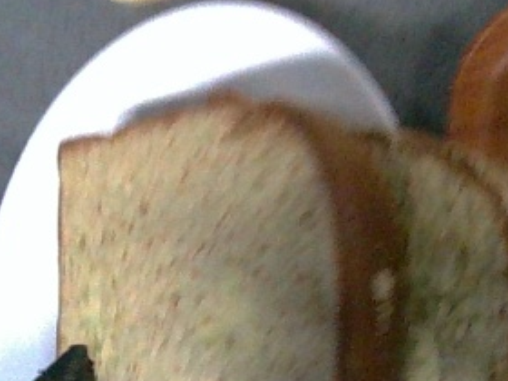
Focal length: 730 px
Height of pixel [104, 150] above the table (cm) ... 7.0
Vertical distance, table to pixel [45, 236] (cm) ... 2.6
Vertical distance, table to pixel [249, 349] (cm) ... 7.5
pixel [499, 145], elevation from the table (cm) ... 0.0
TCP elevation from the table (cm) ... 12.4
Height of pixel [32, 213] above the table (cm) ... 3.1
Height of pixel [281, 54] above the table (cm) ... 3.7
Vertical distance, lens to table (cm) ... 21.1
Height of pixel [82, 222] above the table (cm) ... 6.6
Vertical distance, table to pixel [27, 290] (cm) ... 2.4
